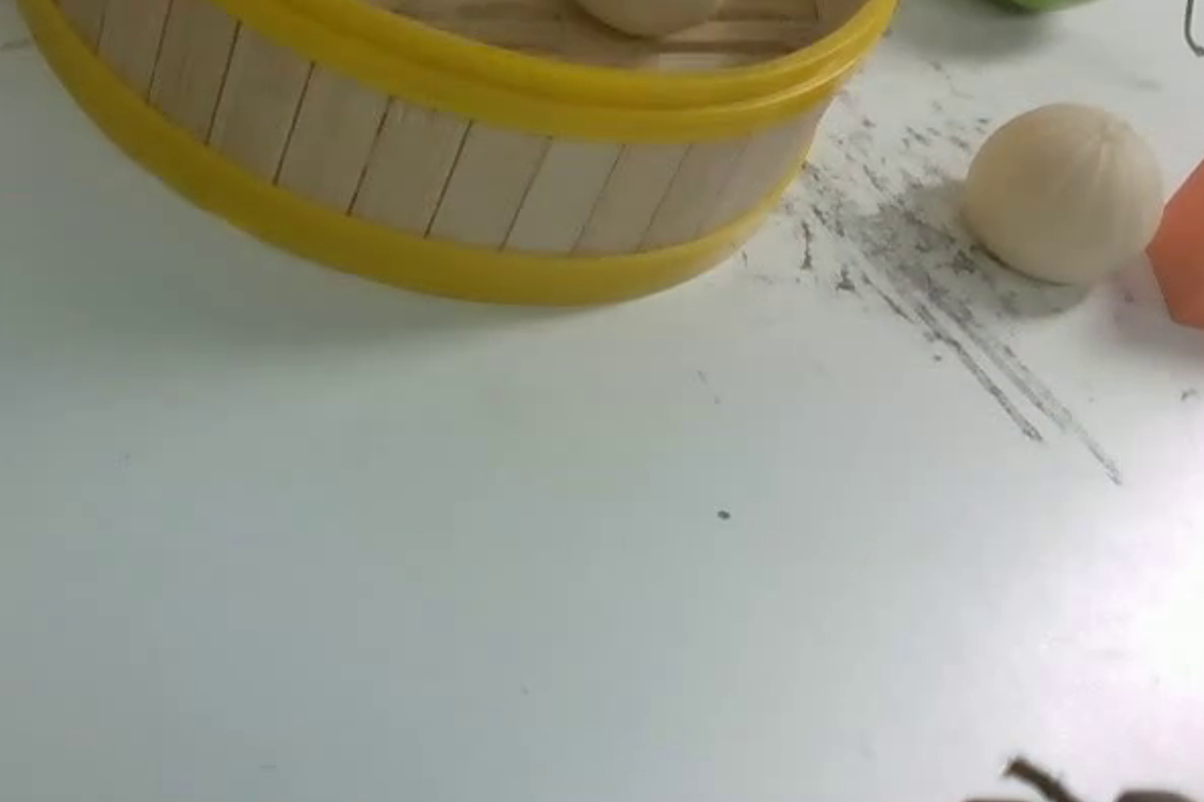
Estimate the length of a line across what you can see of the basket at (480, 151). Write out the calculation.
Real size ≈ 21.1 cm
Opposite edges: (25, 13), (890, 13)
Size in pixels = 890 - 25 = 865 px
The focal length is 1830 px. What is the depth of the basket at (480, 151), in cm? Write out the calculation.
Distance = focal length · real size / size in pixels = 1830 · 21.1 / 865 = 44.6 cm
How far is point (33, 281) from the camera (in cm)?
40.7
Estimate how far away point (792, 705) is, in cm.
39.3
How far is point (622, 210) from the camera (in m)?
0.428
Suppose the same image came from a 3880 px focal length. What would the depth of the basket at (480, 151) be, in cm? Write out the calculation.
Distance = focal length · real size / size in pixels = 3880 · 21.1 / 865 = 94.6 cm
